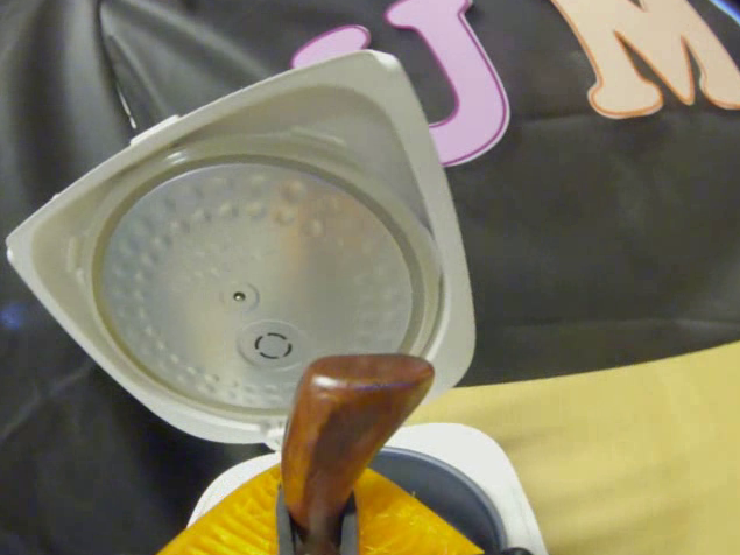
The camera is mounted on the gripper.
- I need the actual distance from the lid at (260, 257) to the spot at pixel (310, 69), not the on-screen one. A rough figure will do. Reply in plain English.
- The Euclidean distance from the lid at (260, 257) to the spot at pixel (310, 69) measures 4 in.
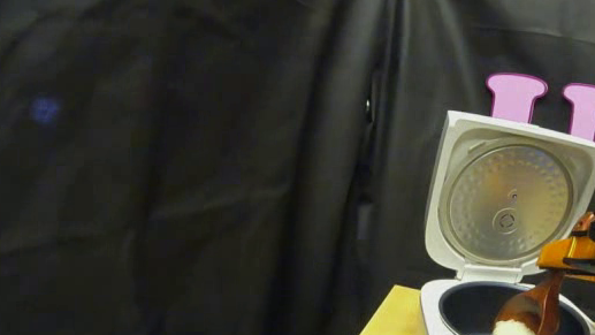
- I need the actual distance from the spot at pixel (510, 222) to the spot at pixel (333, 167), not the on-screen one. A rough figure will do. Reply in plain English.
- The Euclidean distance from the spot at pixel (510, 222) to the spot at pixel (333, 167) measures 16 in.
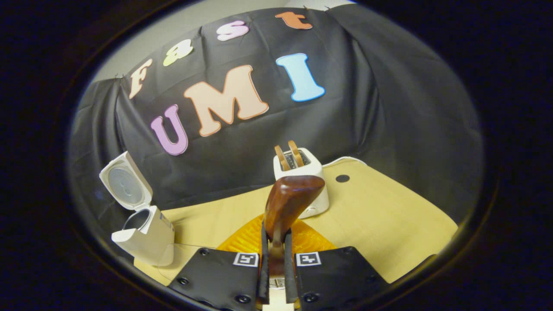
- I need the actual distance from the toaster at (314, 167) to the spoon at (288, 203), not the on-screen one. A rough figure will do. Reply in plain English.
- The Euclidean distance from the toaster at (314, 167) to the spoon at (288, 203) measures 10 in.
